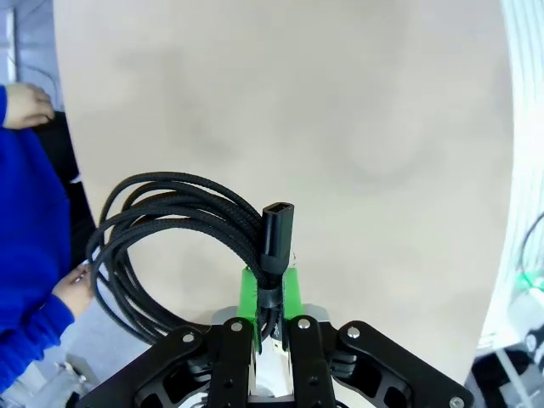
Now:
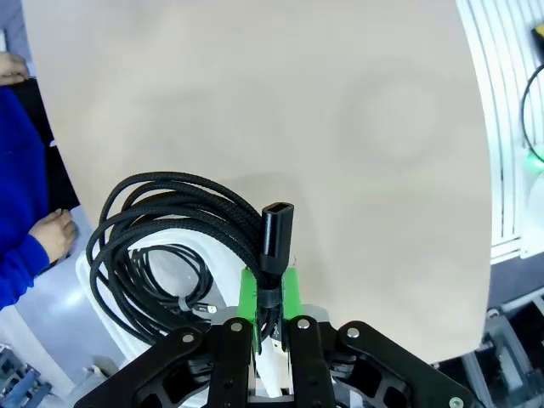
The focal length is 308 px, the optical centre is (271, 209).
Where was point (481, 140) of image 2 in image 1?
[490, 293]
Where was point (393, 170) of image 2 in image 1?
[419, 312]
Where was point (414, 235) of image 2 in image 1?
[420, 352]
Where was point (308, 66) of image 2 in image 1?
[380, 233]
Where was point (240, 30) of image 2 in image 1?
[327, 187]
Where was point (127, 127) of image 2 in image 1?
[190, 243]
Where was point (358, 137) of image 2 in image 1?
[401, 289]
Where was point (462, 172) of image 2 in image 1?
[469, 314]
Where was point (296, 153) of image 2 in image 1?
[348, 296]
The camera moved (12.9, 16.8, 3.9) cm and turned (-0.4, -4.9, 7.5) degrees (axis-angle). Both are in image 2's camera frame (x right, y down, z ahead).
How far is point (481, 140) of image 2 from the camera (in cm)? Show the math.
In image 1: (490, 293)
Lens distortion: too large to triangulate
Depth ≈ 31.6 cm
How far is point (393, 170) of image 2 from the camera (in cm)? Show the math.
In image 1: (419, 312)
Lens distortion: too large to triangulate
Depth ≈ 35.1 cm
